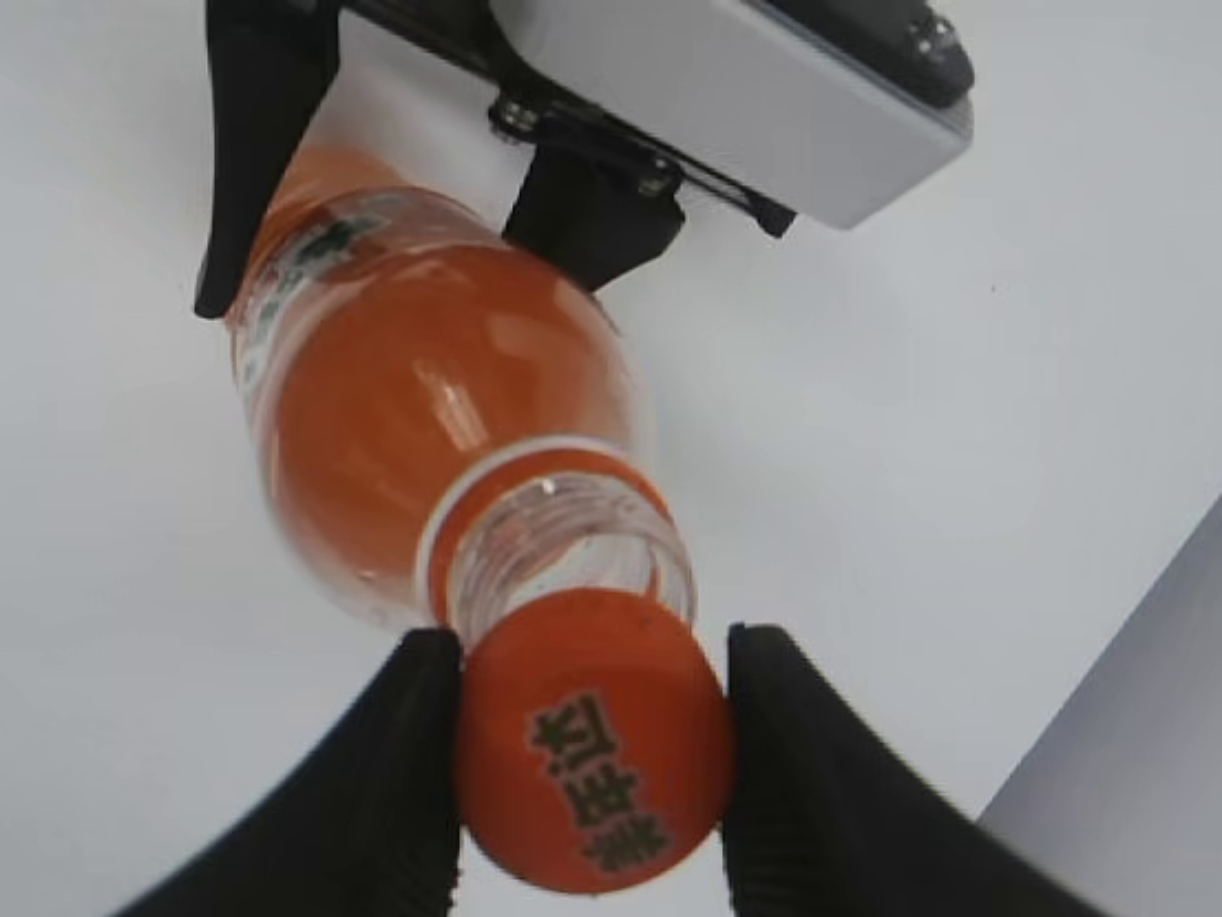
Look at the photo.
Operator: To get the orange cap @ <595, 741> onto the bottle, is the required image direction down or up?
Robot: Up.
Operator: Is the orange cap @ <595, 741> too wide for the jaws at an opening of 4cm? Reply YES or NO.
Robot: NO.
